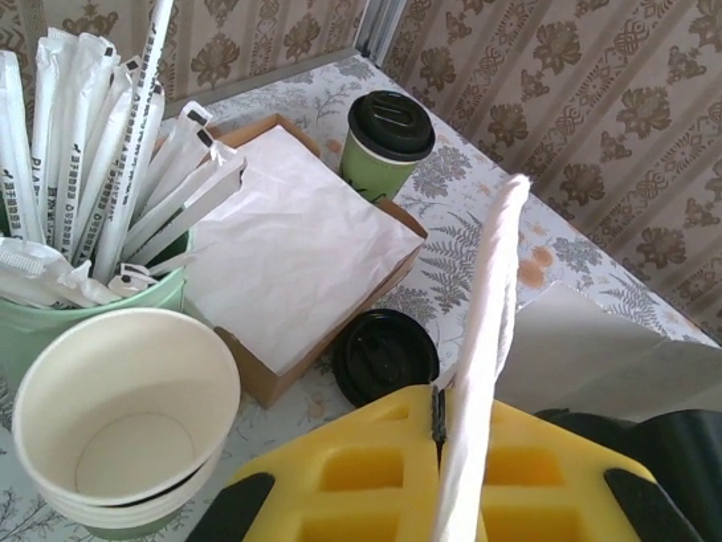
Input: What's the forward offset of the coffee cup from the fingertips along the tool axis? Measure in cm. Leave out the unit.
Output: 39.5
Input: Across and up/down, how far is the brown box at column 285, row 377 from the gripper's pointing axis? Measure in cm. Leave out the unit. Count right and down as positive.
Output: [-10.7, 19.1]
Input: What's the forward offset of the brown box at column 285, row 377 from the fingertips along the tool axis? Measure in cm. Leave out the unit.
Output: 21.9
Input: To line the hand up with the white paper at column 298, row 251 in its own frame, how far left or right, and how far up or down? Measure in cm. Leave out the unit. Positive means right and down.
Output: [-11.7, 14.8]
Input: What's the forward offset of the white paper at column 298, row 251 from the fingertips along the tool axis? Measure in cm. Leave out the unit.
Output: 32.9
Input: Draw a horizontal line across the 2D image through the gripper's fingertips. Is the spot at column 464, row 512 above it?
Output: no
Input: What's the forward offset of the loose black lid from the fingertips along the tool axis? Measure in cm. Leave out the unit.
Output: 28.3
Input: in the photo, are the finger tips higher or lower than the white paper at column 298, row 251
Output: lower
